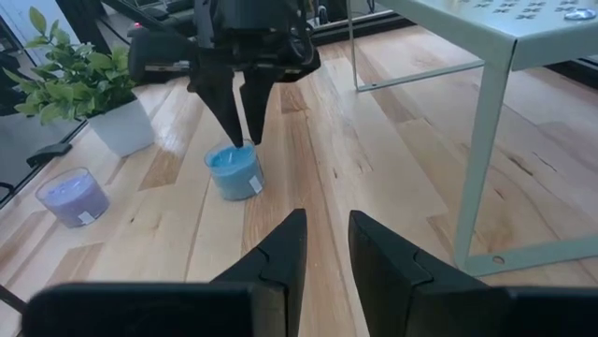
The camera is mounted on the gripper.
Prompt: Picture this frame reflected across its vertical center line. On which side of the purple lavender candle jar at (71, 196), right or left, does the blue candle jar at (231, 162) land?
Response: left

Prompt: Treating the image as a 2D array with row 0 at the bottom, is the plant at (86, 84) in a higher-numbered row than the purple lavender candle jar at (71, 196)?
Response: yes

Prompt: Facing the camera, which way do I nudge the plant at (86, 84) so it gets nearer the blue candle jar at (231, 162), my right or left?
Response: left

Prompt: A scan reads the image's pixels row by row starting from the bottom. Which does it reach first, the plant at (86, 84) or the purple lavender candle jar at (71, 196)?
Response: the purple lavender candle jar

